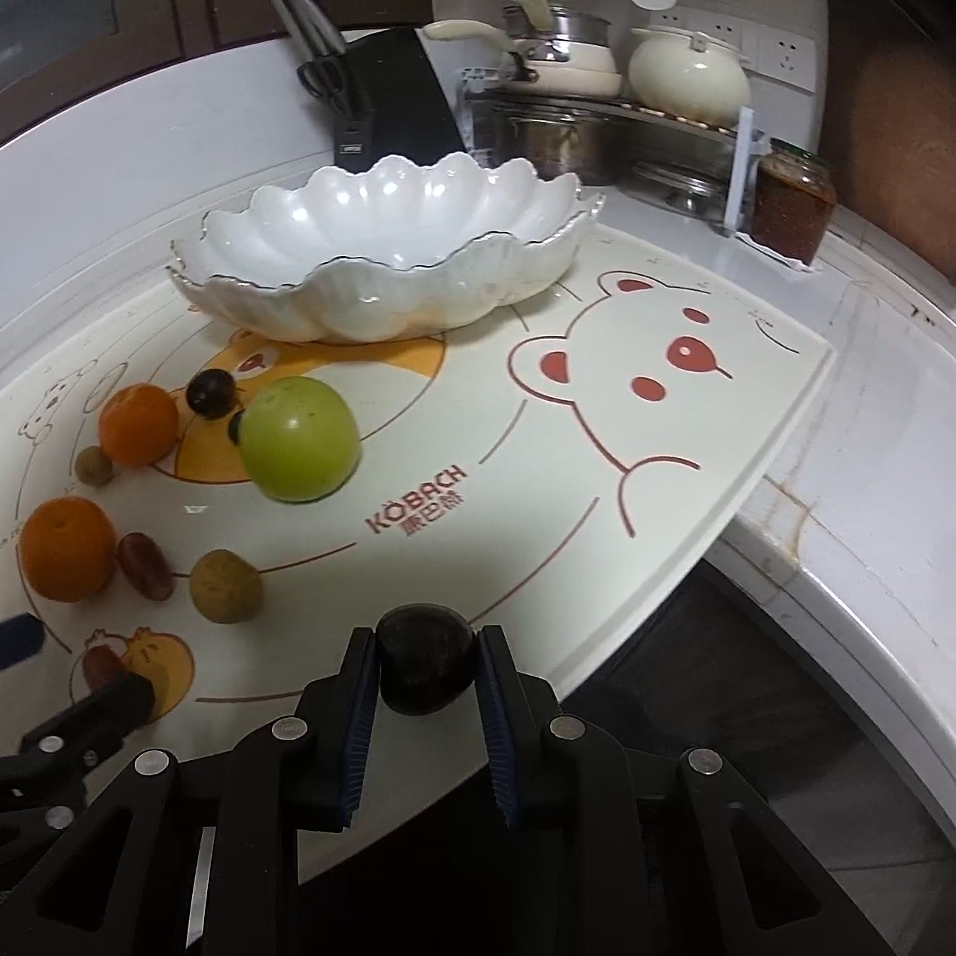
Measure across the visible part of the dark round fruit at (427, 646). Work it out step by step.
True size ≈ 2.9 cm
Opposite edges: (424, 602), (433, 713)
Apparent size = √((433 − 424)² + (713 − 602)²) = 111 px
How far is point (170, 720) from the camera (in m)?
0.136
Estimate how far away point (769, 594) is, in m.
0.170
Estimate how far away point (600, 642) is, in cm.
14.2
